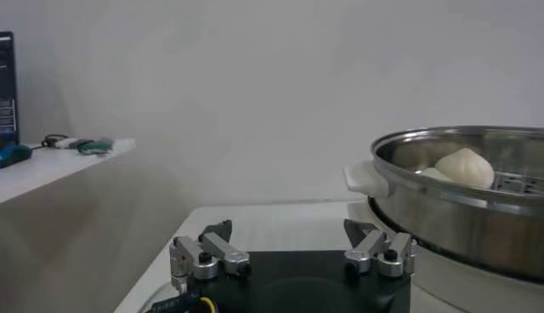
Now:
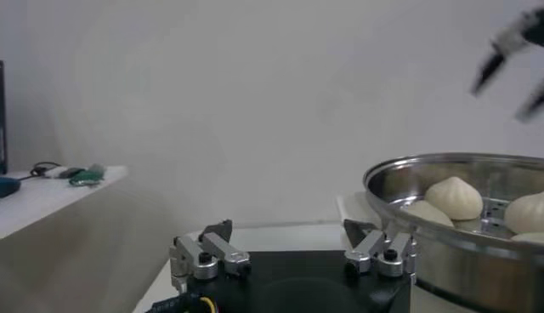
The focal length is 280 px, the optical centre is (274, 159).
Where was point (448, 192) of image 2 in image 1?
[459, 163]
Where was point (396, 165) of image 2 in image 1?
[406, 137]
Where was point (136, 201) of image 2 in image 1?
[144, 176]
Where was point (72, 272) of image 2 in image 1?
[83, 245]
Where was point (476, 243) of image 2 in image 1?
[487, 200]
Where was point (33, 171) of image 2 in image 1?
[44, 142]
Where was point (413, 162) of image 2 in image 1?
[423, 134]
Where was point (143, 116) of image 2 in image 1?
[151, 90]
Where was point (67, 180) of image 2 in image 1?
[76, 150]
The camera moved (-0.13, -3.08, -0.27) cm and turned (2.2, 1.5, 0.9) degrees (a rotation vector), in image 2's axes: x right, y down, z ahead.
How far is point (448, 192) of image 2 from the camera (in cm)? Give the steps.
In image 1: (459, 163)
Lens distortion: small
With the camera's turn undone = (459, 163) rotated by (-2.2, -1.5, -0.9) degrees = (449, 171)
Parallax in y = 171 - 192 = -21 px
Pixels from centre = 171 - 159 = 12 px
Depth = (focal length * move down - pixels from centre * move ahead) / parallax = (280 * (-3.08) - 12 * (-0.27)) / (-21) = (-862.4 - (-3.24)) / (-21) = -859.16 / (-21) = 40.9 cm
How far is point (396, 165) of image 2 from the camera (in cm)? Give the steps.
In image 1: (406, 137)
Lens distortion: small
With the camera's turn undone = (406, 137) rotated by (-2.2, -1.5, -0.9) degrees = (397, 146)
Parallax in y = 146 - 165 = -19 px
Pixels from centre = 146 - 159 = -13 px
Depth = (focal length * move down - pixels from centre * move ahead) / parallax = (280 * (-3.08) - (-13) * (-0.27)) / (-19) = (-862.4 - 3.51) / (-19) = -865.91 / (-19) = 45.6 cm
